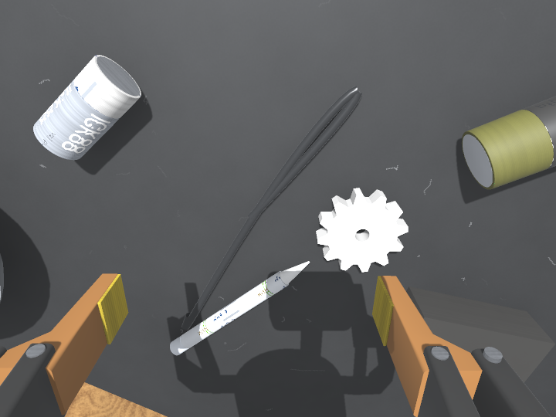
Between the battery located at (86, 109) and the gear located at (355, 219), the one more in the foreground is the battery.
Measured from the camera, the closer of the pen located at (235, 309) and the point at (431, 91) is the point at (431, 91).
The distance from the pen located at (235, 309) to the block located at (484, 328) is 15.9 cm.
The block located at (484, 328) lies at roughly 22.1 cm from the camera.
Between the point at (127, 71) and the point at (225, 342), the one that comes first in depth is the point at (127, 71).
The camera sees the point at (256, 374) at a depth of 28.3 cm.
